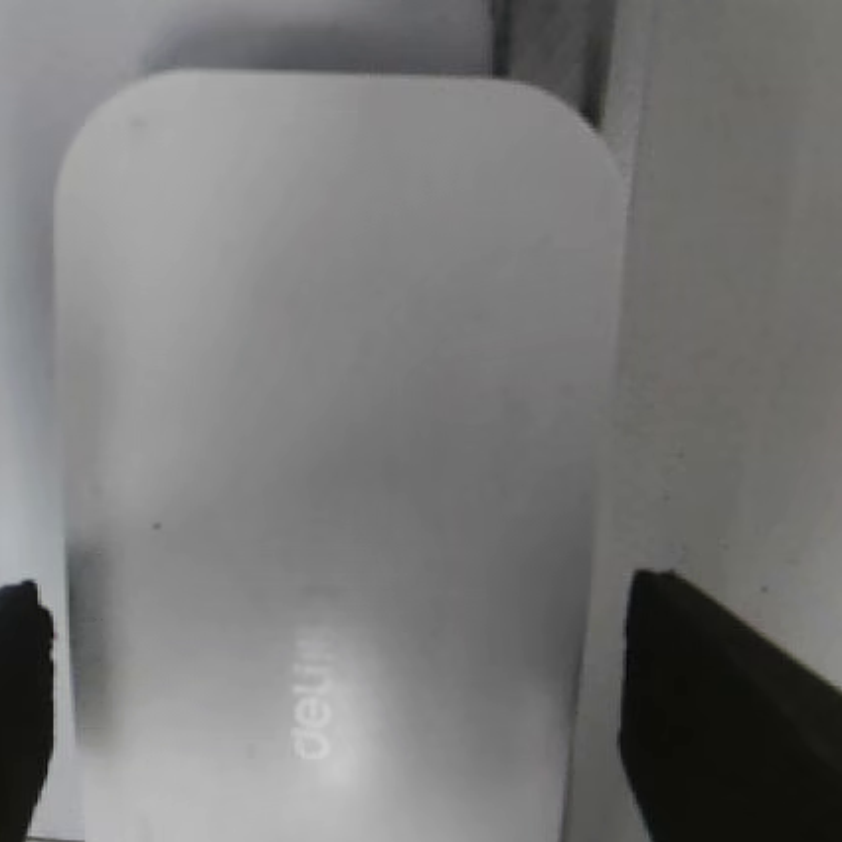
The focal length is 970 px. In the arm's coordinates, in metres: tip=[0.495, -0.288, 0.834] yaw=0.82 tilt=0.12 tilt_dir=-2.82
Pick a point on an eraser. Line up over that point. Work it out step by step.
Eraser: pixel (329, 514)
Spot straight below the gripper: (333, 641)
Error right in the picture ≈ -0.001 m
Error up in the picture ≈ 0.020 m
Picture right, in the arm's axes = (cos(yaw), sin(yaw)) = (cos(0.82), sin(0.82)) = (0.682, 0.731)
Picture up, in the arm's axes = (-sin(yaw), cos(yaw)) = (-0.731, 0.682)
Move = error right · picture right + error up · picture up = -0.001 · (0.682, 0.731) + 0.020 · (-0.731, 0.682) = (-0.015, 0.013) m
New position = tip + move = (0.495, -0.288) + (-0.015, 0.013) = (0.480, -0.275) m
Length of the move = √((-0.015)² + 0.013²) = 0.01985 m
Lined up already (within 0.02 m)? 0.01985 < 0.02, so yes
